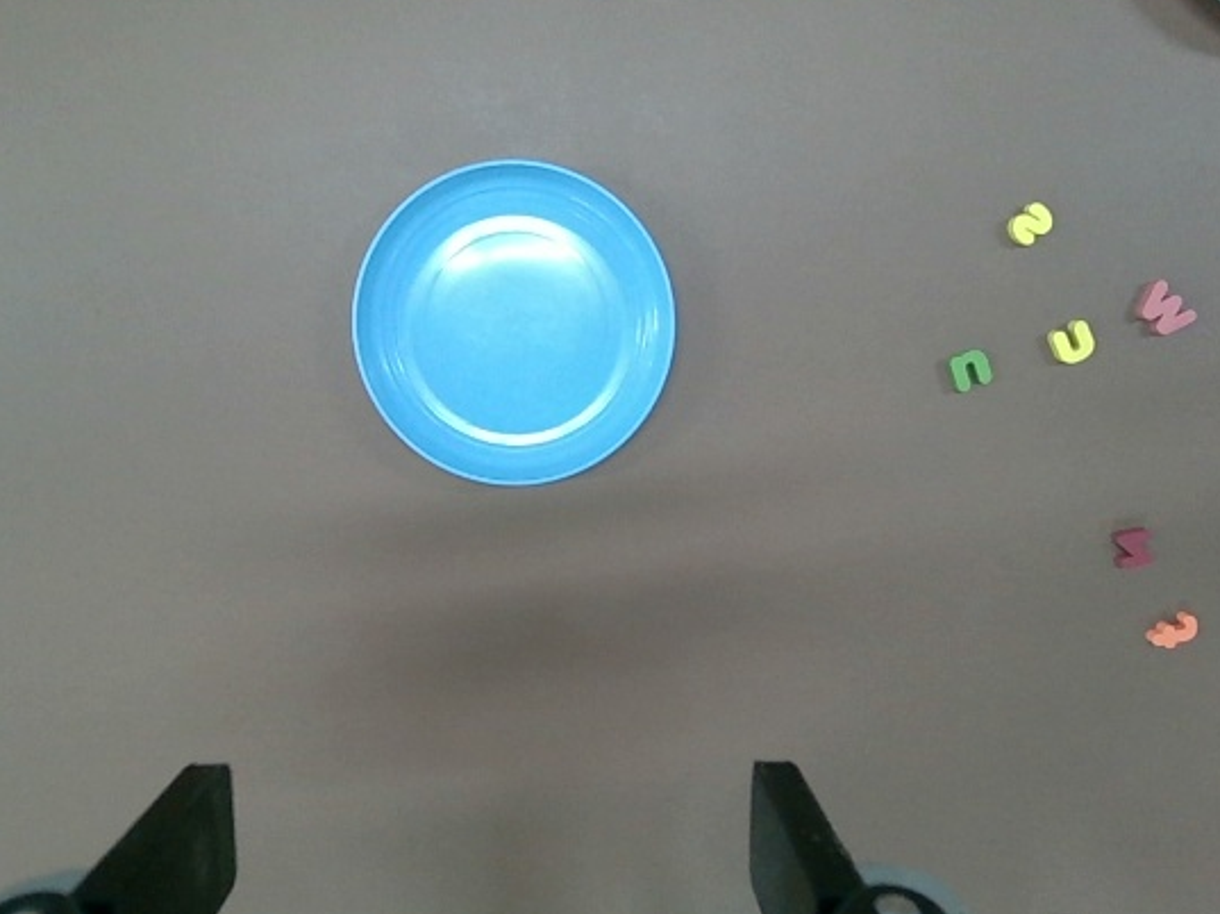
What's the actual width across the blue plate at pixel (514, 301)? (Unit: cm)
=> About 19.7 centimetres.
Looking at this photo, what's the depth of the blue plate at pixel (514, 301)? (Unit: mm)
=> About 553 millimetres.
